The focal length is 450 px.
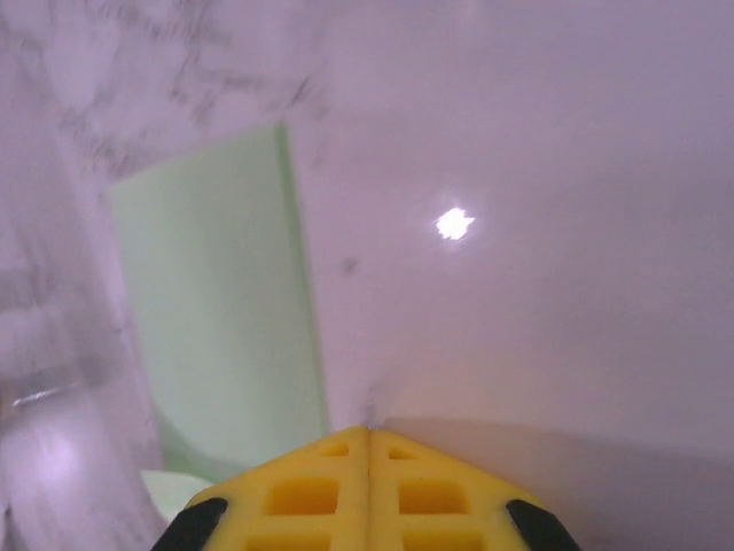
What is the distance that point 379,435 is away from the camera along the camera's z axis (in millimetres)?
86

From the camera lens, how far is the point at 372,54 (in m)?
0.08

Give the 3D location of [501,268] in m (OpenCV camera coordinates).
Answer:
(0.021, -0.002, 0.069)

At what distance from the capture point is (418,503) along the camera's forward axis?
72 millimetres

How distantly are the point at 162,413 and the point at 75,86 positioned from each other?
0.438 ft

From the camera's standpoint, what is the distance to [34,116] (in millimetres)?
221

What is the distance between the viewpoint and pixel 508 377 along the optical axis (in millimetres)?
71

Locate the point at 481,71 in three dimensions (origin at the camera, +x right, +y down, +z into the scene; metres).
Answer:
(0.017, -0.031, 0.066)

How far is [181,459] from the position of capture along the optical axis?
0.17 m

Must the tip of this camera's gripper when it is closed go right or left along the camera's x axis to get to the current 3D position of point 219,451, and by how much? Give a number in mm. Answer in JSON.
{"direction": "left", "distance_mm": 48}

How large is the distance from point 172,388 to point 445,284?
0.407 feet

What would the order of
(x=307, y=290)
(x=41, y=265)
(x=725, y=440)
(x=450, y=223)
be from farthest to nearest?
(x=41, y=265), (x=307, y=290), (x=450, y=223), (x=725, y=440)

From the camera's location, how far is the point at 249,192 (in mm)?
110

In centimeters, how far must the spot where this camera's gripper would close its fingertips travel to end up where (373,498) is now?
3.0

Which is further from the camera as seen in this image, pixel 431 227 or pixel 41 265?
pixel 41 265

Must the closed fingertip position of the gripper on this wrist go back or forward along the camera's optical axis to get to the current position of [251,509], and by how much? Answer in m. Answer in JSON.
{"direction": "back", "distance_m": 0.031}

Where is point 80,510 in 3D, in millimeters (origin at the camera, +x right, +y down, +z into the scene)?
(-189, 152, 295)

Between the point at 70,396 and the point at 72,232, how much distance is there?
0.369ft

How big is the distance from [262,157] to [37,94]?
181 mm

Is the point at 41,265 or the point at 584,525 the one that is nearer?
the point at 584,525

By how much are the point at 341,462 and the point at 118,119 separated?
0.14 m

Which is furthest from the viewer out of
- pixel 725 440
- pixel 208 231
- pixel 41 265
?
pixel 41 265

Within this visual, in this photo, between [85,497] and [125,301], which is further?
[85,497]

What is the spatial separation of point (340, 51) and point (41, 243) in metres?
0.24

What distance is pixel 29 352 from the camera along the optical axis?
32.4 cm

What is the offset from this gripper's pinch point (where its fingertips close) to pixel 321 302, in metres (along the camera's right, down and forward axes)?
(-0.010, -0.031, 0.005)

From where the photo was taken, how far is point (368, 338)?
0.09 metres
